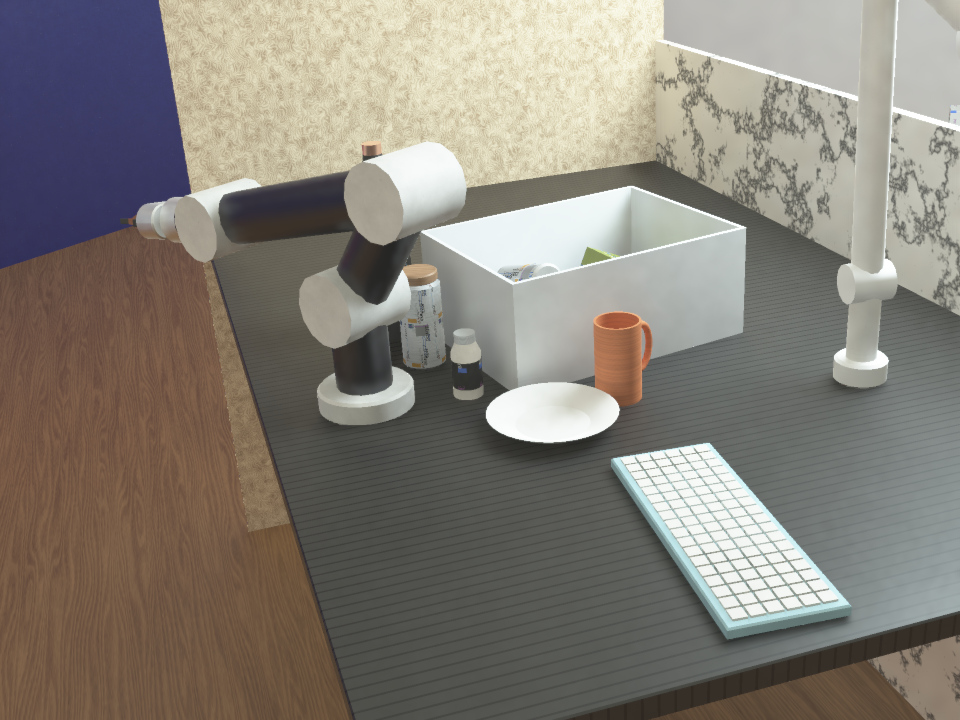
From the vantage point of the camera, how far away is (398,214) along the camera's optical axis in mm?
1381

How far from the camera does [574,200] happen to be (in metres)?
1.928

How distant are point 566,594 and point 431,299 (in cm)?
61.9

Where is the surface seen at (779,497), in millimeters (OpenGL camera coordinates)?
(349, -160, -1353)

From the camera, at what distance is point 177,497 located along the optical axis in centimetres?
301.0

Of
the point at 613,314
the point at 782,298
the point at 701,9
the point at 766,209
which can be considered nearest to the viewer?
the point at 613,314

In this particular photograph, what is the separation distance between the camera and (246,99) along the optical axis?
2450 mm

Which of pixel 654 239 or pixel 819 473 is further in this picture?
pixel 654 239

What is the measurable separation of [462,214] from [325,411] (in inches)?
38.14

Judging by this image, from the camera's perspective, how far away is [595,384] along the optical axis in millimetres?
1612

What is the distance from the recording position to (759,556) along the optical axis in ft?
3.991

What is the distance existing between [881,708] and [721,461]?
0.992 metres

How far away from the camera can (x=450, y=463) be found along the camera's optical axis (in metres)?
1.478

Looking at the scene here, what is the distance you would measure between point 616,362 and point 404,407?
29.8 cm

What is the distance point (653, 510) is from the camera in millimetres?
1318

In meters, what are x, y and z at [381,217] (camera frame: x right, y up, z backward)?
(-0.119, 0.172, -1.403)

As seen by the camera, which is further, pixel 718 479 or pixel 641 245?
pixel 641 245
